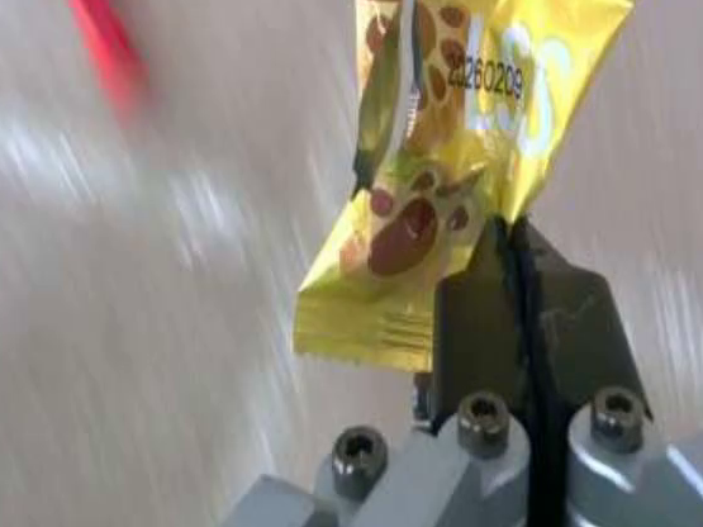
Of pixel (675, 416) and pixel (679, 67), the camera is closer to pixel (675, 416).
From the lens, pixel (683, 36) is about 36.8 centimetres away.
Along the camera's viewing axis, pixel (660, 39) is 37.5 centimetres out.
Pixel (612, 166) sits 37.0 centimetres from the camera.
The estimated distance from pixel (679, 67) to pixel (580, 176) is 8.1 centimetres.
